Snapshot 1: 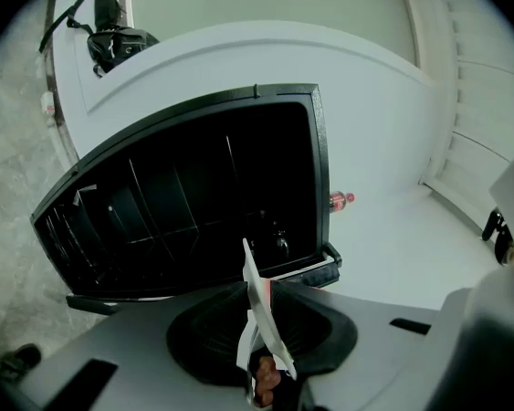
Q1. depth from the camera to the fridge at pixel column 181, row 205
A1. 51.9 cm.

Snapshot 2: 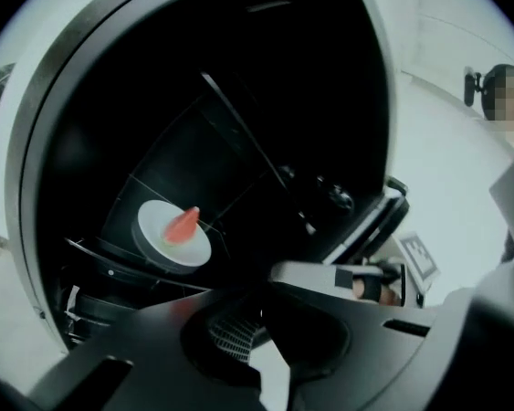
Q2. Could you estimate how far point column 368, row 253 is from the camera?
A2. 21.4 cm.

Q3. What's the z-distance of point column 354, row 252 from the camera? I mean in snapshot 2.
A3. 21.7 cm.

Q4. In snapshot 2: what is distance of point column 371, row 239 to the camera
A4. 21.0 cm.

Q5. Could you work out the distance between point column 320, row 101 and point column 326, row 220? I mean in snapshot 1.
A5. 23.8 cm.

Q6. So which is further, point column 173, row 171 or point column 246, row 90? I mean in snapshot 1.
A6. Point column 173, row 171.

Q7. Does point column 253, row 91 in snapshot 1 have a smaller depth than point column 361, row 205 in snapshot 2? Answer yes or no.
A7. Yes.

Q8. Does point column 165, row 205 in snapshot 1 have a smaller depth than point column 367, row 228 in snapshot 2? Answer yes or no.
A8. No.

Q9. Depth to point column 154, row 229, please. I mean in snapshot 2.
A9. 20.1 cm.

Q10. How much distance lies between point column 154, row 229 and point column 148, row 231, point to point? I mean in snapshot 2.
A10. 1.4 cm.

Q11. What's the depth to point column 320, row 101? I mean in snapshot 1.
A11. 19.7 cm.

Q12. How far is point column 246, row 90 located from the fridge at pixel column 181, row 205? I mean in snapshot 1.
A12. 47.6 cm.

